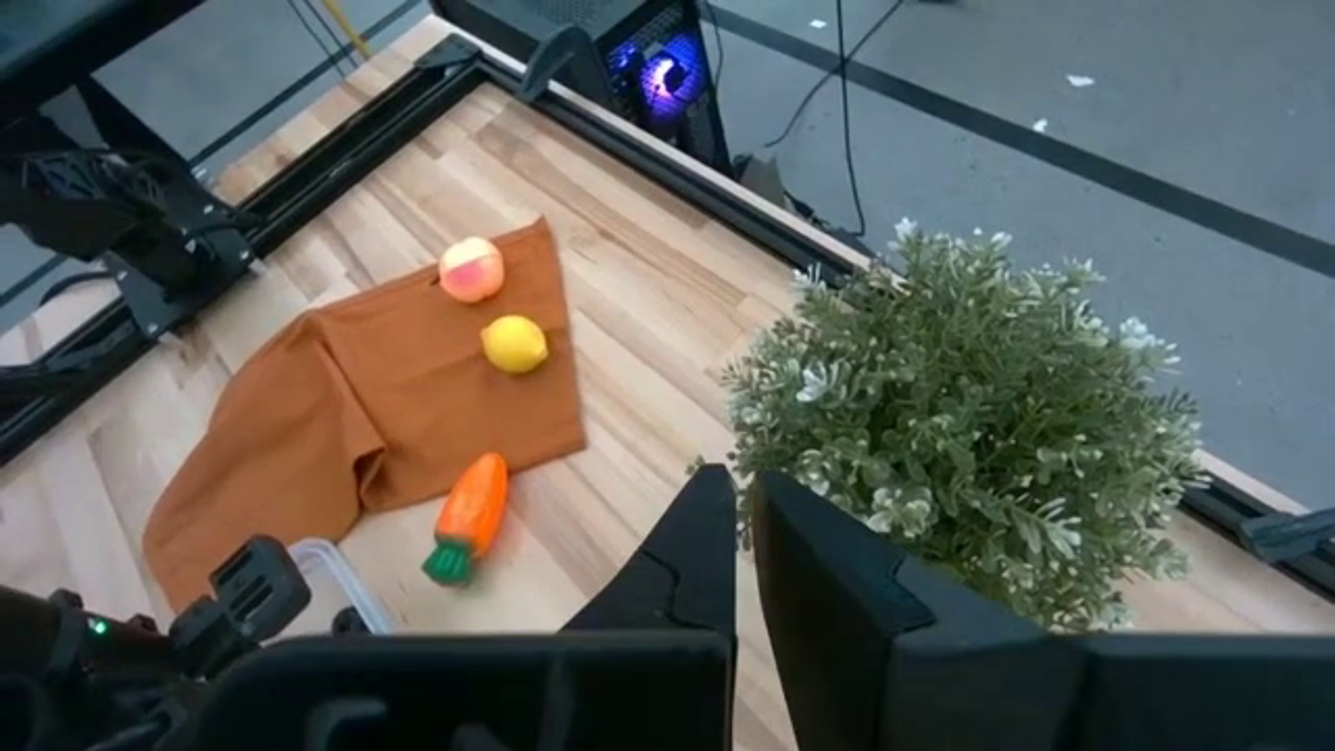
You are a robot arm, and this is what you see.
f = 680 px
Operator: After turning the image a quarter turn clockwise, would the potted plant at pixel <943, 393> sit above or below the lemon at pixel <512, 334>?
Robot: Below
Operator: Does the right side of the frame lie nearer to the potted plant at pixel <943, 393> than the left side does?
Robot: Yes
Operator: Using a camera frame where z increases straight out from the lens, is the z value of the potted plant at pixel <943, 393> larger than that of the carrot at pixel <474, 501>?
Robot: No
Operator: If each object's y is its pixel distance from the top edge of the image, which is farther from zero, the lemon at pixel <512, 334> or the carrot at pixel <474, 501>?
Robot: The carrot
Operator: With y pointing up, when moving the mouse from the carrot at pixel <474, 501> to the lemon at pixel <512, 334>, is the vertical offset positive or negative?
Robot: Positive
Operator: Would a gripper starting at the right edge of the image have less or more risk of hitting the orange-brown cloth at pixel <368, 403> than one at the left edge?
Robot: Less
